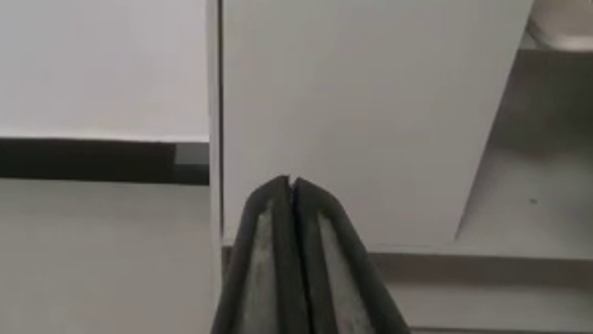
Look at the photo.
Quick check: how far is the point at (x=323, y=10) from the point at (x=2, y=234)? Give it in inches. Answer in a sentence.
Measured in 3D, the distance from the point at (x=323, y=10) to the point at (x=2, y=234) is 24.9 inches.

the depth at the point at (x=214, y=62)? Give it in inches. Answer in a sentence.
The z-distance from the camera to the point at (x=214, y=62) is 23.4 inches.

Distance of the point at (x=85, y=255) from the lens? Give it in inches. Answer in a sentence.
The camera is separated from the point at (x=85, y=255) by 36.1 inches.

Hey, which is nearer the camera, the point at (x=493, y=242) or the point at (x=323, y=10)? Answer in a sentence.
Out of the point at (x=493, y=242) and the point at (x=323, y=10), closest to the camera is the point at (x=323, y=10).

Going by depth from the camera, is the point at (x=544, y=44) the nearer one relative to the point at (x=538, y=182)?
yes

